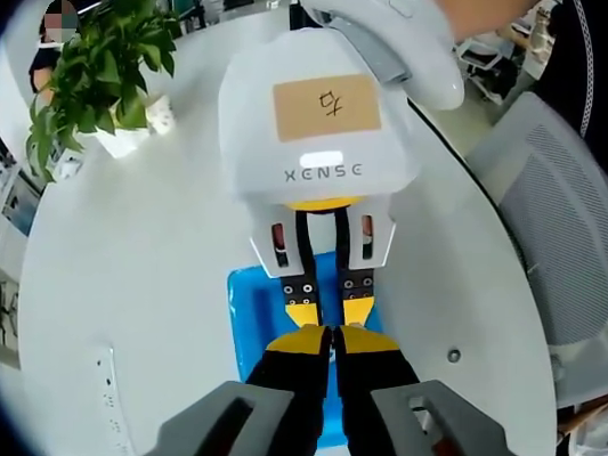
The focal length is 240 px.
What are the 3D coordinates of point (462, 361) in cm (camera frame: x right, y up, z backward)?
(16.1, -14.6, -18.5)

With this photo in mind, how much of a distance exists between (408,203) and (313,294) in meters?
0.197

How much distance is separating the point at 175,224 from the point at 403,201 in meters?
0.310

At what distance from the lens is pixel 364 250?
13.9 cm

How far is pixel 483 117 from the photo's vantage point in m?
1.381

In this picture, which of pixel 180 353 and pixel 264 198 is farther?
pixel 180 353

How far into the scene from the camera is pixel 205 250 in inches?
11.13

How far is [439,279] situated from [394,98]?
0.234 meters

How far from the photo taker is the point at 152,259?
28.5cm

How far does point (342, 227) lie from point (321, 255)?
0.235ft

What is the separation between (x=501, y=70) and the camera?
119.2cm

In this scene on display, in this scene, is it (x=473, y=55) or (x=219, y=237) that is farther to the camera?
(x=473, y=55)

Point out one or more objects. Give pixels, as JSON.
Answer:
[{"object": "grey mesh chair", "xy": [577, 229]}]

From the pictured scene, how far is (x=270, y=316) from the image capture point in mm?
236

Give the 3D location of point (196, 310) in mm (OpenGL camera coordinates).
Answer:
(-125, -95, -248)

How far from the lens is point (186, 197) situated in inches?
12.88

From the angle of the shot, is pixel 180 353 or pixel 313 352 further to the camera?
pixel 180 353

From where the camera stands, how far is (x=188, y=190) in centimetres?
33.2
